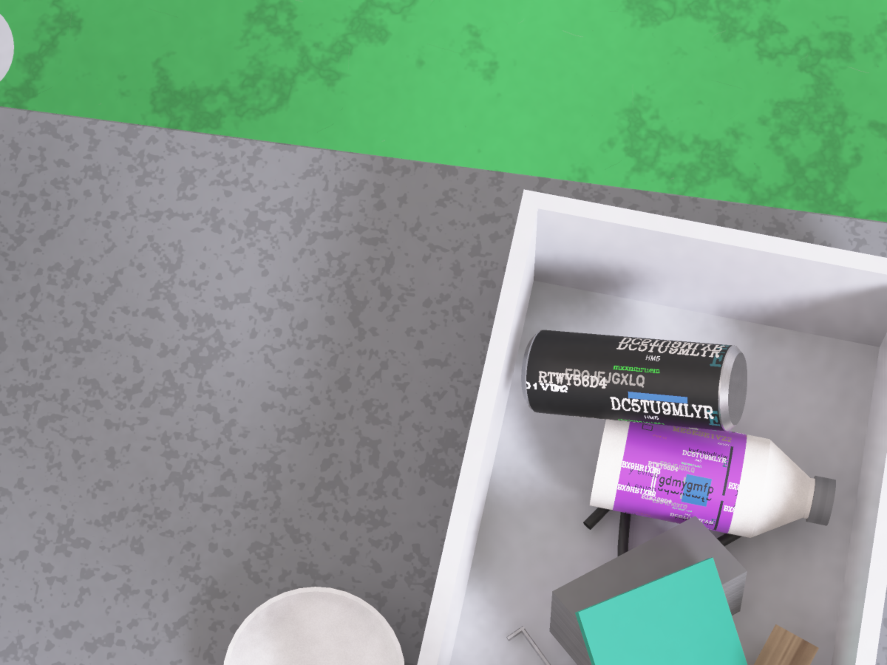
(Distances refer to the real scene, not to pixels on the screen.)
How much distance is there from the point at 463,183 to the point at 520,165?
886 mm

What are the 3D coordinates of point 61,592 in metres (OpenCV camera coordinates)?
(-0.248, 0.169, 1.372)

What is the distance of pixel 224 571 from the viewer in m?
1.375

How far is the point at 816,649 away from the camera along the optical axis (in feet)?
4.277

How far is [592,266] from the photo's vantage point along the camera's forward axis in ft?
4.593

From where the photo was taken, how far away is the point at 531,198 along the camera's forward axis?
52.66 inches

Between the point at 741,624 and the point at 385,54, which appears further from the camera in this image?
the point at 385,54

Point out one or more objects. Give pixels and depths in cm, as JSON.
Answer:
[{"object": "can", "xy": [635, 380], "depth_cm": 129.5}]

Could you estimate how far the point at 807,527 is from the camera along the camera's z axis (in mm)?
1376

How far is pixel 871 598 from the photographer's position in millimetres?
1238

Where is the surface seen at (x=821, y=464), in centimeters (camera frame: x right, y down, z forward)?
(24.9, 8.7, 139.2)

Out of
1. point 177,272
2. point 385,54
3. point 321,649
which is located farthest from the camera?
point 385,54

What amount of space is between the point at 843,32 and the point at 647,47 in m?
0.225

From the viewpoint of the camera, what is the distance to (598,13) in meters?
2.424

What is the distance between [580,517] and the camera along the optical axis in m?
1.381

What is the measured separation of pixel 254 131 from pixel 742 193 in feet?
1.804

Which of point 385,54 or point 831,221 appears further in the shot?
point 385,54

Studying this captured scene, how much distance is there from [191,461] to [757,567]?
1.243 ft
